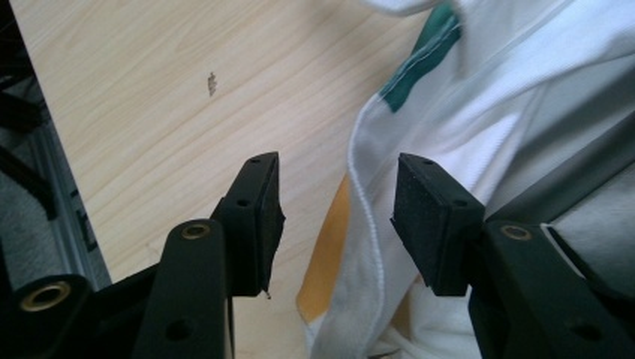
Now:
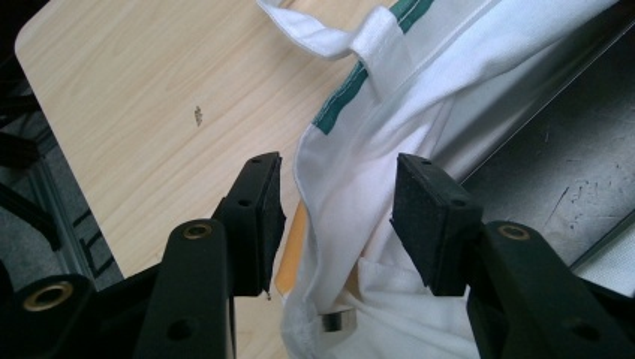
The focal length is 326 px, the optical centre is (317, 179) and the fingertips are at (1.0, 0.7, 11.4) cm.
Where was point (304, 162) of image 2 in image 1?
[361, 146]
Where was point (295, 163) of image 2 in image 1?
[350, 147]
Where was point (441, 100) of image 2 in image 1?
[539, 84]
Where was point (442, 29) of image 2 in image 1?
out of view
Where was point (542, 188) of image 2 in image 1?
out of view
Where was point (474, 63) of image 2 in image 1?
[598, 34]
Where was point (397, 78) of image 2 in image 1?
[489, 48]
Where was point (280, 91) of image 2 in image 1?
[314, 62]
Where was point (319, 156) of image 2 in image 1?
[379, 141]
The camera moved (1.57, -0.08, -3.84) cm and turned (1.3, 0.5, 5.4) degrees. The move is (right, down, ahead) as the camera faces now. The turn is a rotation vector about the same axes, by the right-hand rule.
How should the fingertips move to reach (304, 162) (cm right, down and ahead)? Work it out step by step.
Match in image 1: (361, 146)
Lens distortion: small
With the camera's turn undone = (361, 146) rotated by (-1.3, -0.5, -5.4) degrees = (355, 150)
Parallax in x = 355 - 304 = 51 px
Pixels from centre = 355 - 317 = 38 px
Depth = (focal length * move right - pixels from centre * move ahead) / parallax = (326 * 1.57 - 38 * (-3.84)) / 51 = (511.82 - (-145.92)) / 51 = 657.74 / 51 = 12.9 cm
Right of the camera = (x - centre x) * depth / focal length = (304 - 317) * 12.9 / 326 = -0.5 cm
Down from the camera = (y - centre y) * depth / focal length = (162 - 179) * 12.9 / 326 = -0.7 cm
Offset = (right, down, depth) - fingertips = (-0.5, -0.7, 12.9) - (1.0, 0.7, 11.4) = (-1.5, -1.4, 1.5) cm
Between the fingers? no
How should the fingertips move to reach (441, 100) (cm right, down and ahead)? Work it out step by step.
Match in image 1: (539, 84)
Lens distortion: small
With the camera's turn undone = (539, 84) rotated by (-1.3, -0.5, -5.4) degrees = (524, 72)
Parallax in x = 524 - 441 = 83 px
Pixels from centre = 524 - 317 = 207 px
Depth = (focal length * move right - pixels from centre * move ahead) / parallax = (326 * 1.57 - 207 * (-3.84)) / 83 = (511.82 - (-794.88)) / 83 = 1306.7 / 83 = 15.7 cm
Right of the camera = (x - centre x) * depth / focal length = (441 - 317) * 15.7 / 326 = 6.0 cm
Down from the camera = (y - centre y) * depth / focal length = (100 - 179) * 15.7 / 326 = -3.8 cm
Offset = (right, down, depth) - fingertips = (6.0, -3.8, 15.7) - (1.0, 0.7, 11.4) = (5.0, -4.5, 4.3) cm
Between the fingers? no
